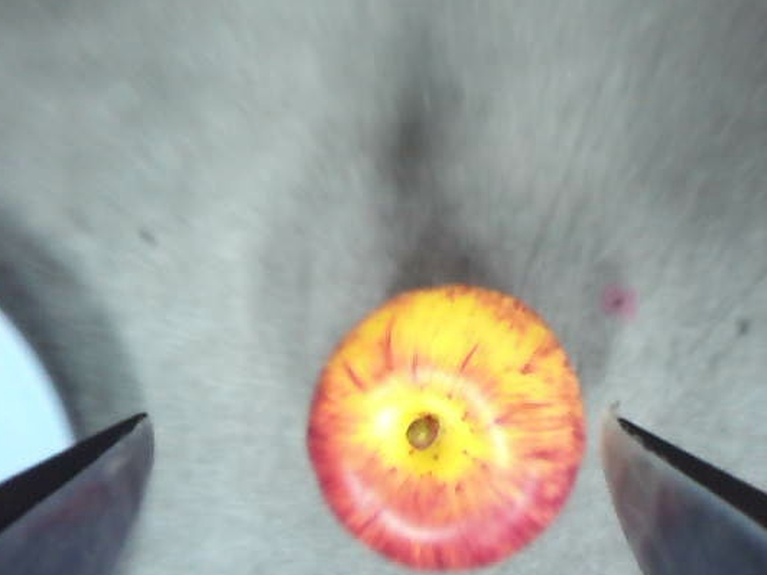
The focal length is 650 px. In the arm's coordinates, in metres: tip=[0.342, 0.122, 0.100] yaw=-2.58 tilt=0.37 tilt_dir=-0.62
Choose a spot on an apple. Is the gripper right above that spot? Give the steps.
Apple: at (447, 434)
Where the gripper would land: (399, 408)
Offset right in the picture: about 0.012 m
Offset up in the picture: about -0.006 m
Picture right, in the arm's axes = (cos(yaw), sin(yaw)) = (cos(-2.58), sin(-2.58)) = (-0.846, -0.533)
Picture up, in the arm's axes = (-sin(yaw), cos(yaw)) = (0.533, -0.846)
Move = offset right * picture right + offset up * picture up = 0.012 * (-0.846, -0.533) + (-0.006) * (0.533, -0.846) = (-0.013, -0.001) m
Target = tip + move = (0.342, 0.122) + (-0.013, -0.001) = (0.329, 0.121) m
Distance to move = sqrt((-0.013)^2 + (-0.001)^2) = 0.013 m
Lined up (within 0.02 m)? 0.013 < 0.02, so yes
